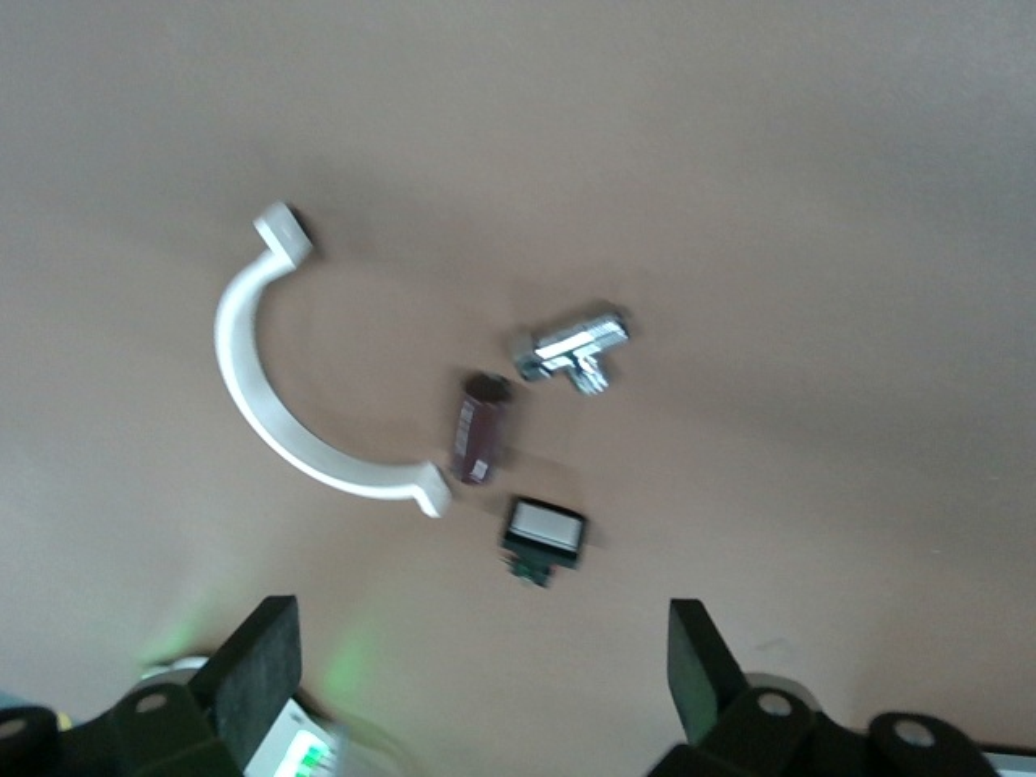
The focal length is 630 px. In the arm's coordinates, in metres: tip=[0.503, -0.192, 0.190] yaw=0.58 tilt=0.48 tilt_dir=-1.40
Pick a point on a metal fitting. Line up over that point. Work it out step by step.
Metal fitting: at (572, 347)
Going straight down, the gripper lands at: (572, 342)
Error right in the picture ~ 0.000 m
Error up in the picture ~ -0.002 m
Picture right, in the arm's axes = (cos(yaw), sin(yaw)) = (cos(0.58), sin(0.58)) = (0.836, 0.548)
Picture up, in the arm's axes = (-sin(yaw), cos(yaw)) = (-0.548, 0.836)
Move = error right * picture right + error up * picture up = 0.000 * (0.836, 0.548) + (-0.002) * (-0.548, 0.836) = (0.001, -0.002) m
New position = tip + move = (0.503, -0.192) + (0.001, -0.002) = (0.504, -0.194) m
Length of the move = sqrt(0.001**2 + (-0.002)**2) = 0.002 m
Lined up already (within 0.02 m)? 0.002 < 0.02, so yes
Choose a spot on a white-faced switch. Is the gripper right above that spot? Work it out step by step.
White-faced switch: at (544, 538)
Going straight down, the gripper lands at: (572, 342)
Error right in the picture ~ -0.014 m
Error up in the picture ~ -0.129 m
Picture right, in the arm's axes = (cos(yaw), sin(yaw)) = (cos(0.58), sin(0.58)) = (0.836, 0.548)
Picture up, in the arm's axes = (-sin(yaw), cos(yaw)) = (-0.548, 0.836)
Move = error right * picture right + error up * picture up = -0.014 * (0.836, 0.548) + (-0.129) * (-0.548, 0.836) = (0.059, -0.116) m
New position = tip + move = (0.503, -0.192) + (0.059, -0.116) = (0.562, -0.308) m
Length of the move = sqrt(0.059**2 + (-0.116)**2) = 0.130 m
Lined up (within 0.02 m)? 0.130 >= 0.02, so no
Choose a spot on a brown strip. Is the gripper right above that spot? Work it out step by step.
Brown strip: at (479, 426)
Going straight down, the gripper lands at: (572, 342)
Error right in the picture ~ -0.050 m
Error up in the picture ~ -0.052 m
Picture right, in the arm's axes = (cos(yaw), sin(yaw)) = (cos(0.58), sin(0.58)) = (0.836, 0.548)
Picture up, in the arm's axes = (-sin(yaw), cos(yaw)) = (-0.548, 0.836)
Move = error right * picture right + error up * picture up = -0.050 * (0.836, 0.548) + (-0.052) * (-0.548, 0.836) = (-0.013, -0.071) m
New position = tip + move = (0.503, -0.192) + (-0.013, -0.071) = (0.490, -0.263) m
Length of the move = sqrt((-0.013)**2 + (-0.071)**2) = 0.072 m
Lined up (within 0.02 m)? 0.072 >= 0.02, so no
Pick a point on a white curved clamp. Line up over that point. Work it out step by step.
White curved clamp: at (271, 411)
Going straight down, the gripper lands at: (572, 342)
Error right in the picture ~ -0.190 m
Error up in the picture ~ -0.066 m
Picture right, in the arm's axes = (cos(yaw), sin(yaw)) = (cos(0.58), sin(0.58)) = (0.836, 0.548)
Picture up, in the arm's axes = (-sin(yaw), cos(yaw)) = (-0.548, 0.836)
Move = error right * picture right + error up * picture up = -0.190 * (0.836, 0.548) + (-0.066) * (-0.548, 0.836) = (-0.123, -0.159) m
New position = tip + move = (0.503, -0.192) + (-0.123, -0.159) = (0.380, -0.351) m
Length of the move = sqrt((-0.123)**2 + (-0.159)**2) = 0.201 m
Lined up already (within 0.02 m)? 0.201 >= 0.02, so no
